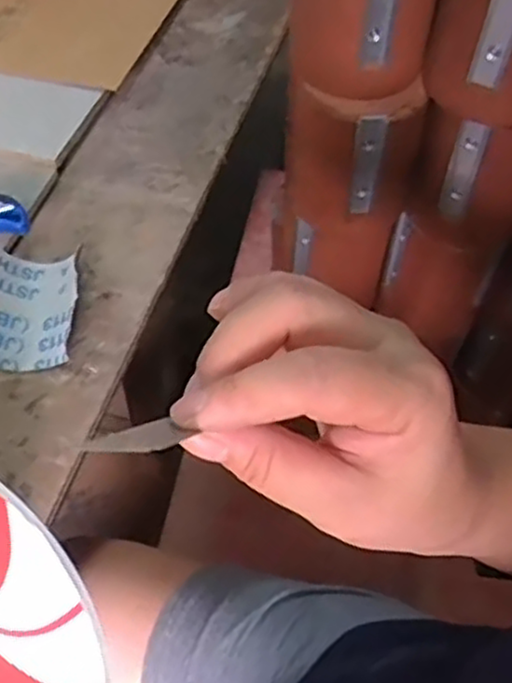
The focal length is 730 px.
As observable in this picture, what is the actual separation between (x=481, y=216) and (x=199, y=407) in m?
0.325

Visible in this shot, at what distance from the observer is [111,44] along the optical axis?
702 mm

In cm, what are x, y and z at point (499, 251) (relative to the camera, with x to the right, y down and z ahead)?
(16.6, -6.2, 49.1)

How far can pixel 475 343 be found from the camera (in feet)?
1.936

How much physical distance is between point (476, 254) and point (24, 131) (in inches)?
15.05

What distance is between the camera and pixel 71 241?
0.557 m

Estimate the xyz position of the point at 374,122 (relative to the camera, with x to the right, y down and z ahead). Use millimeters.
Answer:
(67, -124, 407)

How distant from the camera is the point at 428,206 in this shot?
18.32 inches

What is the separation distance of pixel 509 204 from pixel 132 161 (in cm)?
31.8

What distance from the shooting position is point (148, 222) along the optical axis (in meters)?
0.569

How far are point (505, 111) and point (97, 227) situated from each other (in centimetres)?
31.5

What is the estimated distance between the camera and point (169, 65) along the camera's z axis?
693mm

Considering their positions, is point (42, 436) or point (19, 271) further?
point (19, 271)

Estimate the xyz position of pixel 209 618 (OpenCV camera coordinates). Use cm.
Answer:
(-3.2, 18.9, 50.1)

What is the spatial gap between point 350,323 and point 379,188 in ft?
0.869

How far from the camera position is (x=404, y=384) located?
0.203 metres

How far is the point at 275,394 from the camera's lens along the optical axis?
19.3 centimetres

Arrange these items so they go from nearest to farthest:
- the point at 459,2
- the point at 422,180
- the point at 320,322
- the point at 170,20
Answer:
the point at 320,322 < the point at 459,2 < the point at 422,180 < the point at 170,20

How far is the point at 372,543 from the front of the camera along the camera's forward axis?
0.754ft

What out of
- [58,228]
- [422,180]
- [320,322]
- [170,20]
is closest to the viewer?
[320,322]

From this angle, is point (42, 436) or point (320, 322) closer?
point (320, 322)

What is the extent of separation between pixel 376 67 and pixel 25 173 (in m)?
0.305

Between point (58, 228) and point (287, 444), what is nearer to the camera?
point (287, 444)
